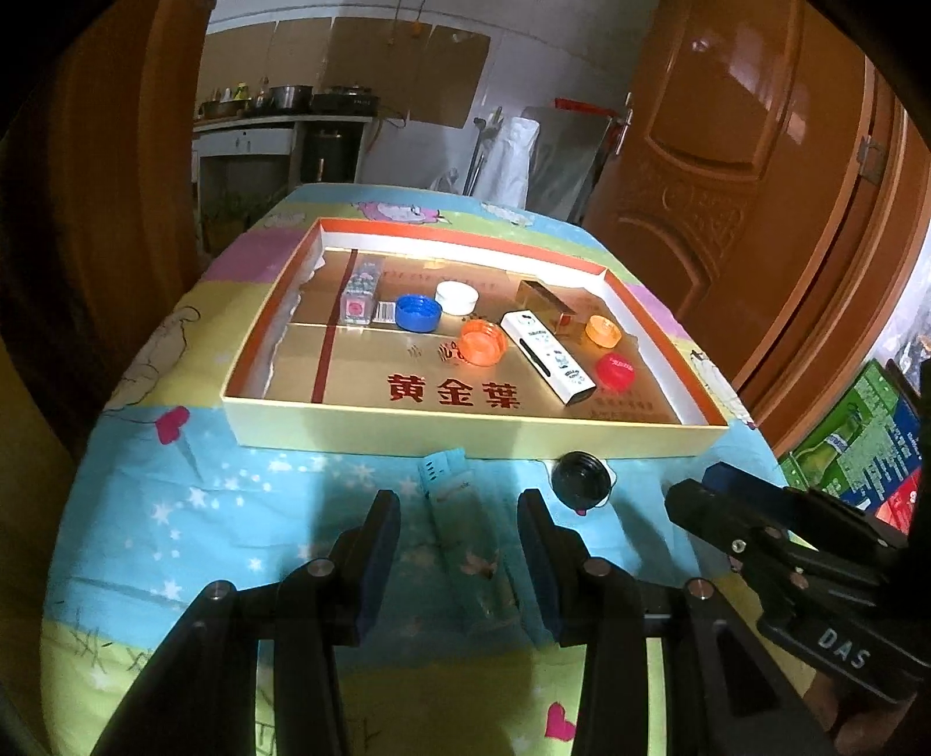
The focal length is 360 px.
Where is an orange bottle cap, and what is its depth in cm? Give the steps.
Location: (483, 342)
Edge pixels: (460, 332), (502, 356)
Span in pixels = √((502 - 460)² + (356 - 332)²) = 48 px
True span ≈ 3.0 cm
Distance = focal length × true span / span in pixels = 360 × 3.0 / 48 = 22.5 cm
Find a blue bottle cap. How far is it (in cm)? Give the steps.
Location: (418, 313)
Edge pixels: (395, 311), (440, 316)
Span in pixels = √((440 - 395)² + (316 - 311)²) = 45 px
True span ≈ 2.9 cm
Distance = focal length × true span / span in pixels = 360 × 2.9 / 45 = 23.2 cm
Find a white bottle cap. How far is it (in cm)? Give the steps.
Location: (457, 297)
Edge pixels: (435, 295), (476, 301)
Span in pixels = √((476 - 435)² + (301 - 295)²) = 41 px
True span ≈ 2.9 cm
Distance = focal length × true span / span in pixels = 360 × 2.9 / 41 = 25.5 cm
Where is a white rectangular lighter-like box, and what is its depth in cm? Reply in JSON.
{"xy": [547, 356], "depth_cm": 22.2}
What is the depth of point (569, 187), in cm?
130.8
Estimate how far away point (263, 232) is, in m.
0.302
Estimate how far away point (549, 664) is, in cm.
11.2
